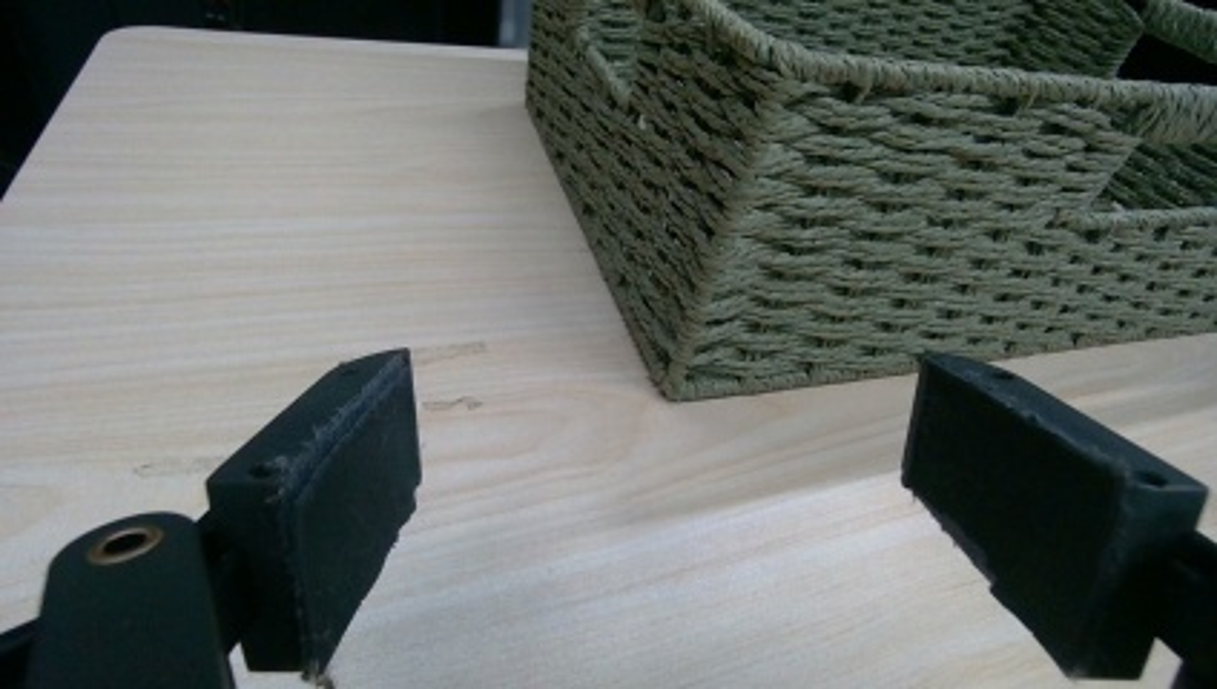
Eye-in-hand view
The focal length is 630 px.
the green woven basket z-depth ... 19 cm.
